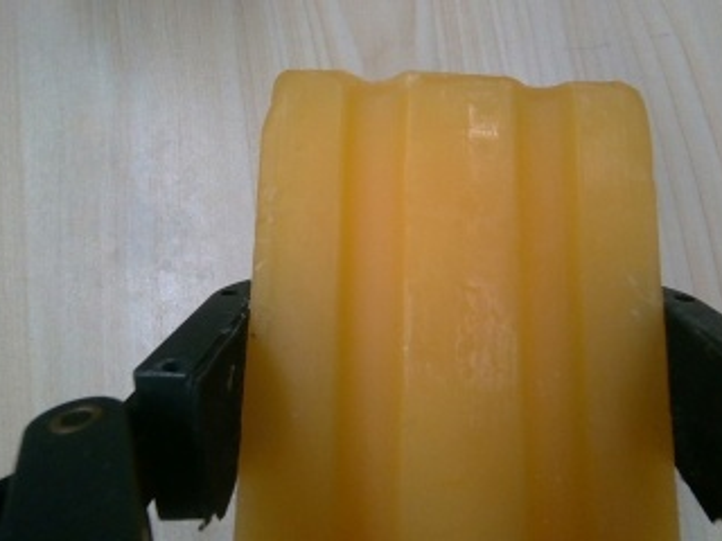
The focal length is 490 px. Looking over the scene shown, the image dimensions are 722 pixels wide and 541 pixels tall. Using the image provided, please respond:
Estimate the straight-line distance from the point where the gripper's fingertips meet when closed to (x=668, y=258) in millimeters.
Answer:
120

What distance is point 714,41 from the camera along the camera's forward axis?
0.191 meters

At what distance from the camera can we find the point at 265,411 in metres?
0.075

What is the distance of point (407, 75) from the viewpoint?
0.081 meters

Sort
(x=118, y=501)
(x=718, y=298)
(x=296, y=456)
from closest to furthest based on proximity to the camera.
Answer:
(x=118, y=501) → (x=296, y=456) → (x=718, y=298)

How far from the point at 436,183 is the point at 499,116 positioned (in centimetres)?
1.6

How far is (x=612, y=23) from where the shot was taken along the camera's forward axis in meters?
0.194

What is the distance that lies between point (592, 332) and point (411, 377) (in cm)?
2.9

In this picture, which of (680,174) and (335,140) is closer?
(335,140)

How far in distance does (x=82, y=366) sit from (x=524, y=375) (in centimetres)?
16.2

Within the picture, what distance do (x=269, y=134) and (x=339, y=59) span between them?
0.422 ft

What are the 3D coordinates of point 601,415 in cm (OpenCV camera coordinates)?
(3.6, 2.2, 7.1)

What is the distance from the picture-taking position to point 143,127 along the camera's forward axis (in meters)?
0.192

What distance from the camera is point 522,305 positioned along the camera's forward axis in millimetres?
74

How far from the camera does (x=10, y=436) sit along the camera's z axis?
17.5 cm

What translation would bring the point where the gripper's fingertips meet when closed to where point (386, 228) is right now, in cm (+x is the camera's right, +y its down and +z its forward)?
(-1.3, -1.3, -3.4)

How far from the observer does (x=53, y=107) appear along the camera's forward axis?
19.5cm

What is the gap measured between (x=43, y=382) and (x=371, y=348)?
15.4cm

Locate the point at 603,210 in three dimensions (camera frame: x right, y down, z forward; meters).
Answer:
(0.039, -0.010, 0.075)

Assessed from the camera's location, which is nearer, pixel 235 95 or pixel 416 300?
pixel 416 300

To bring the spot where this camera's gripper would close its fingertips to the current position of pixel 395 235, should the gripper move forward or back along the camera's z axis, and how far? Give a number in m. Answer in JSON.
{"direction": "back", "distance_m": 0.035}

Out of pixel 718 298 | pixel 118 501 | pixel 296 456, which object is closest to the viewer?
pixel 118 501

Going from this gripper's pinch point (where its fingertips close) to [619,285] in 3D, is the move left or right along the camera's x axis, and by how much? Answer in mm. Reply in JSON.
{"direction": "right", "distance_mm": 23}

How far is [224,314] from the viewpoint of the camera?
0.081 metres

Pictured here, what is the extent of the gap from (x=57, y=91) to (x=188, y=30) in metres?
0.055

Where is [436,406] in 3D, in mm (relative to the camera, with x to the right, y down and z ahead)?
(11, 20, 71)
